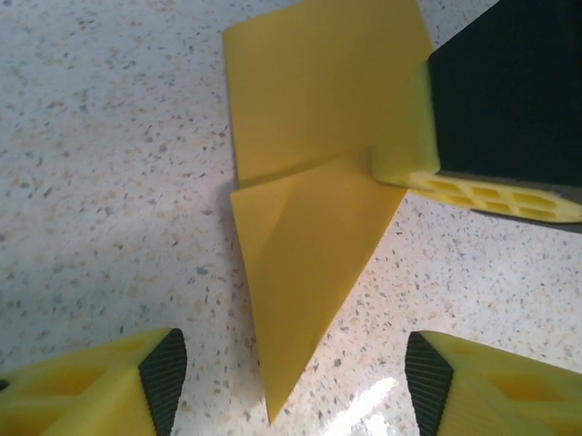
What's the lateral misalignment of the paper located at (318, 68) relative to the jaws? 1.1 cm right
How far to go forward till I'm level with the paper? 14.4 cm
wrist cam says up or down from the gripper axis for the paper? up
